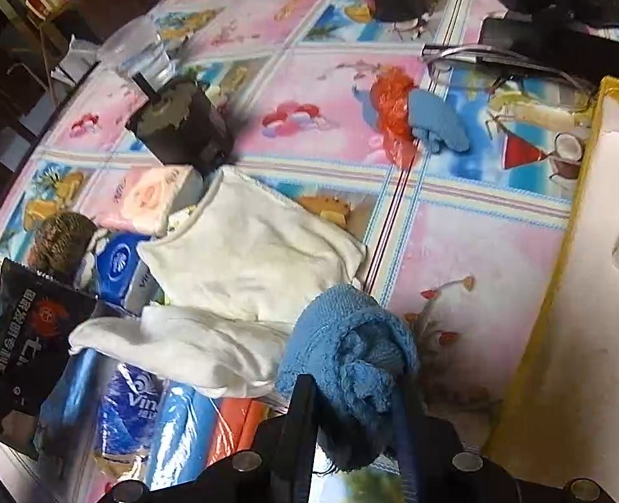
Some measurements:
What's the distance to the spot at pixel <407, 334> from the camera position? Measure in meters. Somewhere near 0.121m.
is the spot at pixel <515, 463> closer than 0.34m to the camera Yes.
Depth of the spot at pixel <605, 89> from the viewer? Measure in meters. It's 0.176m away.
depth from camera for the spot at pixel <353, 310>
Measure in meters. The camera is 0.126m from the spot at pixel <353, 310>.
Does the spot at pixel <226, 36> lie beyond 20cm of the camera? Yes.
